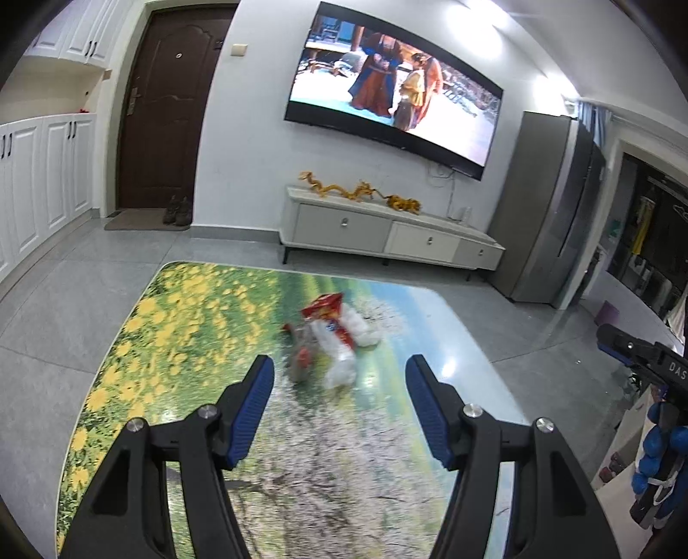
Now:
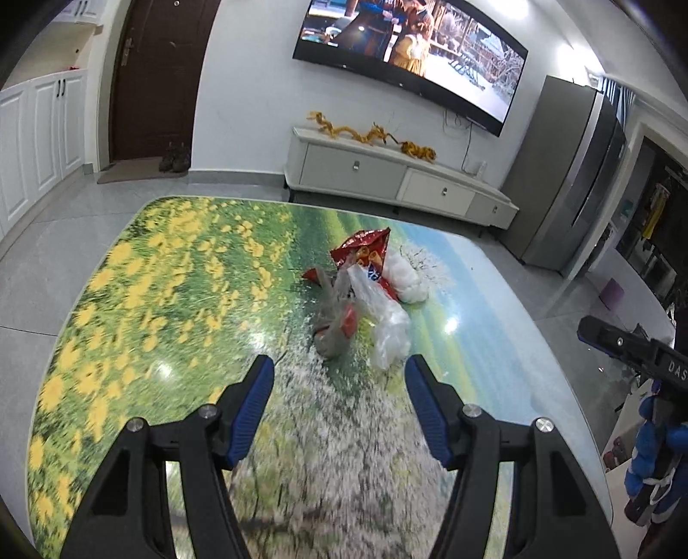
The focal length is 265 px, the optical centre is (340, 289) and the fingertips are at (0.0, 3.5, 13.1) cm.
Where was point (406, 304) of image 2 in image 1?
[360, 347]
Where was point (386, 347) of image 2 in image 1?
[332, 376]
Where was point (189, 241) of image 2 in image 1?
[200, 300]
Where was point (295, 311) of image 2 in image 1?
[276, 353]
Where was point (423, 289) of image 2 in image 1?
[376, 335]
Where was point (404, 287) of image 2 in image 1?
[357, 335]
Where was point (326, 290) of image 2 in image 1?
[298, 338]
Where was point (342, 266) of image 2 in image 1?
[309, 320]
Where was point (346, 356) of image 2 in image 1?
[309, 382]
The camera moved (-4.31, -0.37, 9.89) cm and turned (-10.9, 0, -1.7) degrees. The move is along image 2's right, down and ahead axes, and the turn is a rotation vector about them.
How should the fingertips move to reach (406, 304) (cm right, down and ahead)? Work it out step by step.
Same point in image 1: (360, 347)
Lens distortion: small
With the camera's turn undone = (360, 347) rotated by (10.9, 0, 1.7) degrees = (359, 296)
Parallax in x = 359 - 406 = -47 px
Pixels from centre = 359 - 340 = 19 px
Depth = (focal length × move right - pixels from centre × move ahead) / parallax = (265 × (-4.31) - 19 × 9.89) / (-47) = (-1142.15 - 187.91) / (-47) = -1330.06 / (-47) = 28.3 cm
Right of the camera ≈ 7.3 cm
Down from the camera ≈ 1.6 cm
From the fingertips = (right, down, depth) - fingertips = (7.3, 1.6, 28.3) - (0.0, 3.5, 13.1) = (7.3, -1.9, 15.2) cm
Between the fingers? no
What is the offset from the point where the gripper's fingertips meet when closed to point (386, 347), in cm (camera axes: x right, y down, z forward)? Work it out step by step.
Same point in image 1: (332, 376)
Lens distortion: small
With the camera's turn undone = (332, 376) rotated by (10.9, 0, 1.7) degrees = (331, 323)
Parallax in x = 331 - 386 = -55 px
Pixels from centre = 331 - 340 = -9 px
Depth = (focal length × move right - pixels from centre × move ahead) / parallax = (265 × (-4.31) - (-9) × 9.89) / (-55) = (-1142.15 - (-89.01)) / (-55) = -1053.14 / (-55) = 19.1 cm
Right of the camera = (x - centre x) × depth / focal length = (386 - 340) × 19.1 / 265 = 3.3 cm
Down from the camera = (y - centre y) × depth / focal length = (347 - 289) × 19.1 / 265 = 4.2 cm
From the fingertips = (right, down, depth) - fingertips = (3.3, 4.2, 19.1) - (0.0, 3.5, 13.1) = (3.3, 0.7, 6.0) cm
Between the fingers? no
